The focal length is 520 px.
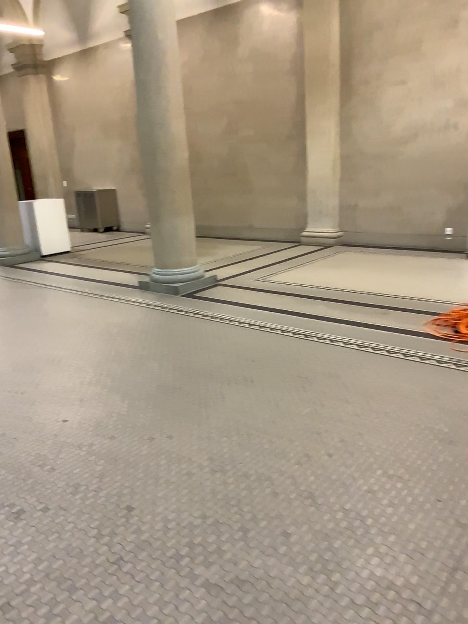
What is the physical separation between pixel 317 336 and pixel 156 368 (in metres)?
1.42

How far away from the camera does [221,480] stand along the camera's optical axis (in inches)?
99.3

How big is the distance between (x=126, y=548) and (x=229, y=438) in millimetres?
926

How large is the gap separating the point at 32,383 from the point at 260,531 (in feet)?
7.66

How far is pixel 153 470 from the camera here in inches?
104

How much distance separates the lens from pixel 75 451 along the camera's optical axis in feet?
9.34

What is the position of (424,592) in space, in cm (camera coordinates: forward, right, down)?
(182, 67, 101)

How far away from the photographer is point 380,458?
264 centimetres

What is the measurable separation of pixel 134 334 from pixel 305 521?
2931 mm

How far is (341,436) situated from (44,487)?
5.14ft

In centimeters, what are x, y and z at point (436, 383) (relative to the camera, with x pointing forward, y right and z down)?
(346, 136, 52)

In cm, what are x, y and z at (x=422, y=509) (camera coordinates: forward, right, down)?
(225, 82, 89)

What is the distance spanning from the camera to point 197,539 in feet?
7.01

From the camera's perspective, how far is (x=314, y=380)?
11.9ft

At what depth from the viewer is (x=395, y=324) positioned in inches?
181

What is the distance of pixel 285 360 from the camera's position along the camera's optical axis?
13.1 feet

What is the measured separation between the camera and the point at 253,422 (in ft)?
10.1

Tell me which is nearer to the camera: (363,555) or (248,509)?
(363,555)

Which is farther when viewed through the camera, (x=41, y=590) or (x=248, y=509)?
(x=248, y=509)

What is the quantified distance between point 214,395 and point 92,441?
868 millimetres
